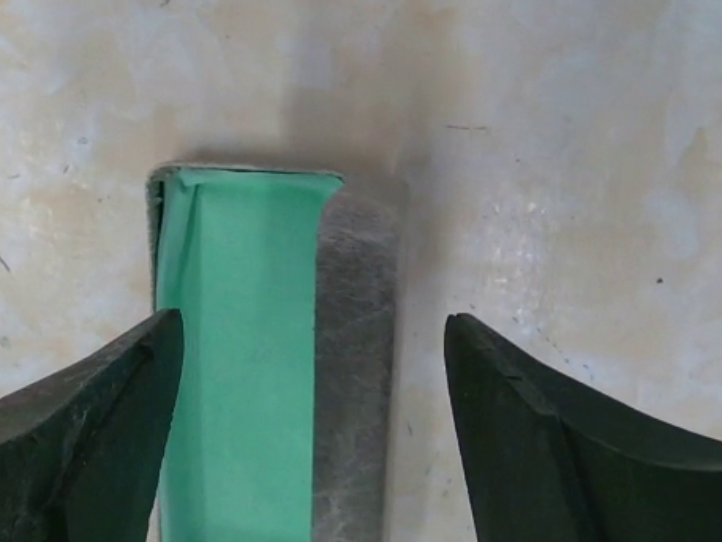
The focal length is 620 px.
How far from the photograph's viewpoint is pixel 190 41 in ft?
0.633

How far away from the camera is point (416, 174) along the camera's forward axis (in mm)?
203

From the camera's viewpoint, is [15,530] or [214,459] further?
[214,459]

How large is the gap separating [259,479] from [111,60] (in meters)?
0.159

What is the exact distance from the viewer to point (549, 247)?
208 mm

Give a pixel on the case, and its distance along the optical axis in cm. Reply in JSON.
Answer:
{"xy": [239, 391], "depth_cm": 22.5}

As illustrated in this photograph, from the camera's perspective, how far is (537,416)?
0.087m

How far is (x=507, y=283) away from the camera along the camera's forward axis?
0.696 feet

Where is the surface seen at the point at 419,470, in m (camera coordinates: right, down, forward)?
(0.021, 0.073, 0.233)

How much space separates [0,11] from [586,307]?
0.219 m

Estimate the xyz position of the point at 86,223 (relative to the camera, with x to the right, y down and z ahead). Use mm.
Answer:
(-97, -17, 212)

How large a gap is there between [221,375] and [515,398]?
14.9 centimetres

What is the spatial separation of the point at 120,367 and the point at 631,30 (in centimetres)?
17.4

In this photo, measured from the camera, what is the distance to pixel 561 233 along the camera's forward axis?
8.12 inches

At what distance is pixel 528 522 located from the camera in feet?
0.302

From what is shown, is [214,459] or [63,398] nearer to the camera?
[63,398]

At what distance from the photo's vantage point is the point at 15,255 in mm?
216
